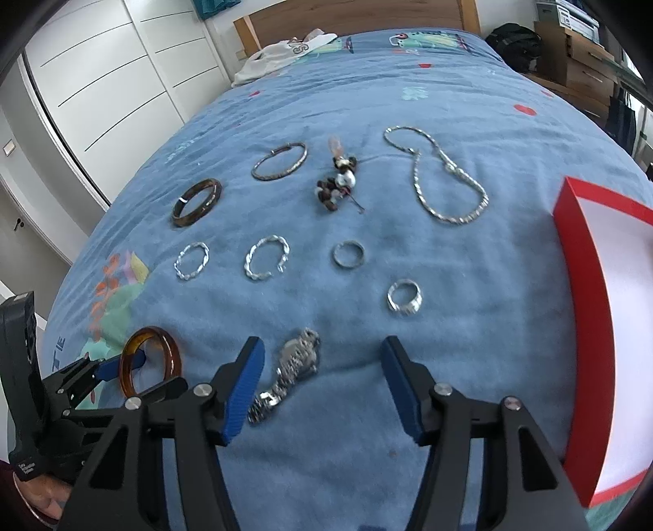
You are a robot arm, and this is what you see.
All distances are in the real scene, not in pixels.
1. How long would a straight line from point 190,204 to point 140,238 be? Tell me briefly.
Going straight from point 190,204 to point 140,238 covers 9.7 cm.
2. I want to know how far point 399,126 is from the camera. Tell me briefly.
The range from the camera to point 399,126 is 25.0 cm.
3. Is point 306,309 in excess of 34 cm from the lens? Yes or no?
no
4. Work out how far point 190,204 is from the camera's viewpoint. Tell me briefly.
Point 190,204 has a depth from the camera of 27.6 cm.
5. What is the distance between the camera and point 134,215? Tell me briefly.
Along the camera's viewing axis, point 134,215 is 33.7 cm out.
